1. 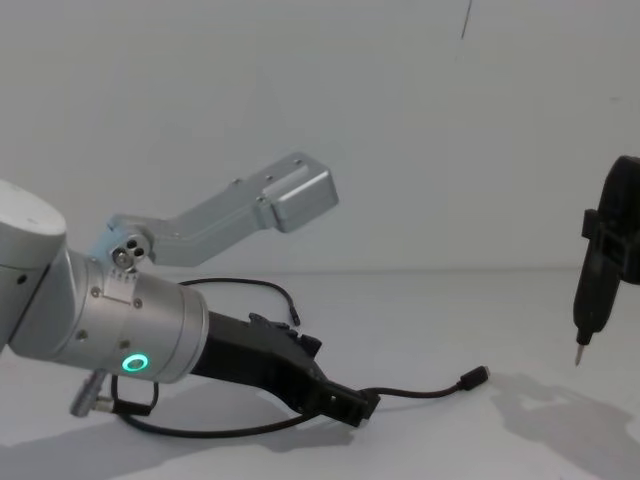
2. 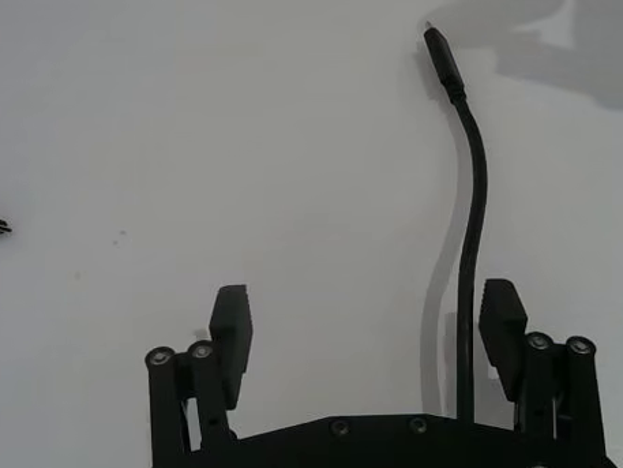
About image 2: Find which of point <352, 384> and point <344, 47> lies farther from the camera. point <344, 47>
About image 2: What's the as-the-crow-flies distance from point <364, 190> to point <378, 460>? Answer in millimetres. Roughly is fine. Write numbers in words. one hundred forty-two millimetres
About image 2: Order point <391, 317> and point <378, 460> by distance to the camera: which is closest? point <378, 460>
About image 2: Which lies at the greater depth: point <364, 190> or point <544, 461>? point <364, 190>
